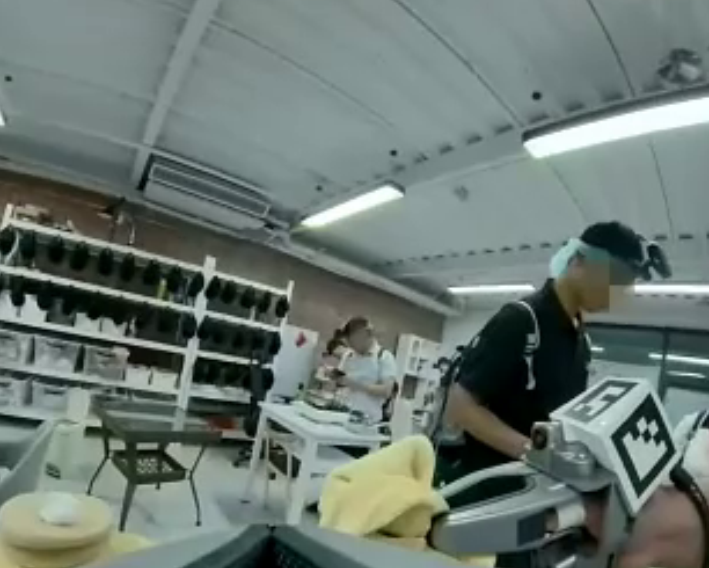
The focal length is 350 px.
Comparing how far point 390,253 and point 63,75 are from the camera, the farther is point 390,253.
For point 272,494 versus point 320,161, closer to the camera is point 272,494.
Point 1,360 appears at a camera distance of 6.8 ft.
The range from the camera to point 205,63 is 6.9 ft.
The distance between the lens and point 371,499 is 0.7 ft.
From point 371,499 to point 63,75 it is 11.0 ft.
